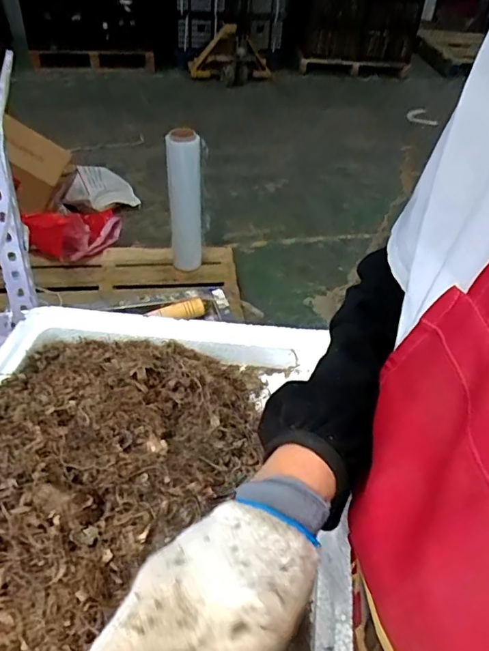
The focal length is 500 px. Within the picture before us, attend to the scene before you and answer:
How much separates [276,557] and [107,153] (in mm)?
2095

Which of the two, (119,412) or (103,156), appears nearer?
(119,412)

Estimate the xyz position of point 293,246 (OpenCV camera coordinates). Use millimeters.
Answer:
(199, -325, 2058)

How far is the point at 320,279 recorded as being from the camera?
1975mm

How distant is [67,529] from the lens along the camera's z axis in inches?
15.01

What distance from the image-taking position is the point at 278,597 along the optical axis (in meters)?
0.229

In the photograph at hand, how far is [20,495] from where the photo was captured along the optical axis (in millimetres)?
404

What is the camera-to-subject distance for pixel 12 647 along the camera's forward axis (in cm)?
33.7

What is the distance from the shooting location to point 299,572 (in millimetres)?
242

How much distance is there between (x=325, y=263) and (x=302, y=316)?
0.304 metres

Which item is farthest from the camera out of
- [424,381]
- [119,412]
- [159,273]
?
[159,273]

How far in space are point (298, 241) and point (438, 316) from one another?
187.6 cm

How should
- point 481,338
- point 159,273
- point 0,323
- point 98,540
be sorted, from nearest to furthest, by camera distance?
point 481,338 → point 98,540 → point 0,323 → point 159,273

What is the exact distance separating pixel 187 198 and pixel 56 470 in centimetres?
126.8

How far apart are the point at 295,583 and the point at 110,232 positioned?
1644mm

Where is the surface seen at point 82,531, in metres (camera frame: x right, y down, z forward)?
(-0.123, 0.157, 0.384)

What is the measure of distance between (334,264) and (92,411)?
5.542 feet

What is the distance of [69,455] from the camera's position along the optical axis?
0.431 metres

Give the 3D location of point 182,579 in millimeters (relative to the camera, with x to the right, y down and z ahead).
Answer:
(-29, 117, 233)

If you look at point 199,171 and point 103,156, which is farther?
point 103,156

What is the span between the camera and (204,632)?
0.729ft

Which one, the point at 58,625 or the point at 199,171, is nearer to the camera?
the point at 58,625

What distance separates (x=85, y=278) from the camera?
5.518ft
